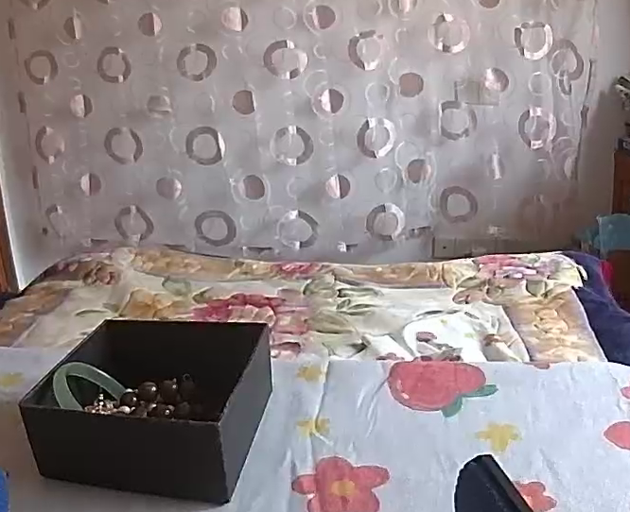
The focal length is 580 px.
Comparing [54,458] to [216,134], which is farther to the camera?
[216,134]

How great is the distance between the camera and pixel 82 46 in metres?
2.04

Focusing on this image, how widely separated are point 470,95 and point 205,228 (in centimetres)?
113.2

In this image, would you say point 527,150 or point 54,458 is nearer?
point 54,458

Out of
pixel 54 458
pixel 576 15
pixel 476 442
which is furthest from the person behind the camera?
pixel 576 15

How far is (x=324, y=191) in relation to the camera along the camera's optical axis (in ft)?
7.19

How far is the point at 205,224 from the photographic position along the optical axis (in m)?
2.24

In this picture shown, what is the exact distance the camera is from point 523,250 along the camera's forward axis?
2.18m

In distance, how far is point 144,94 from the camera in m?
2.10

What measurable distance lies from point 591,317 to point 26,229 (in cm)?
214.5

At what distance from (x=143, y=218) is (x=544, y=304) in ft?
5.23

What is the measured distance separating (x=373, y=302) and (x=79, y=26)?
5.293 feet

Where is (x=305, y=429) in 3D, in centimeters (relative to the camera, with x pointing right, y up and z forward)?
(-0.5, -11.5, 37.7)

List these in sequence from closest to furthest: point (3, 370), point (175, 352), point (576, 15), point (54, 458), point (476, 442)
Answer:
point (54, 458) < point (476, 442) < point (175, 352) < point (3, 370) < point (576, 15)

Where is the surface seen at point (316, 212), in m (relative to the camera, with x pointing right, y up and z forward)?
(0.007, 0.167, 2.214)

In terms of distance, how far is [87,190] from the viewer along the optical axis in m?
2.22

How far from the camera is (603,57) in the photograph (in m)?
1.97

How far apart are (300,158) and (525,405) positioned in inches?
72.41

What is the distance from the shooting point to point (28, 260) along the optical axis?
2304 millimetres

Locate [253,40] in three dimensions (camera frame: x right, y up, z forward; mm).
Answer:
(-204, 795, 2032)

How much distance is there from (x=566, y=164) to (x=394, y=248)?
0.76 m

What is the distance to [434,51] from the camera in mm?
2015

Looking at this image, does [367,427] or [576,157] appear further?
[576,157]
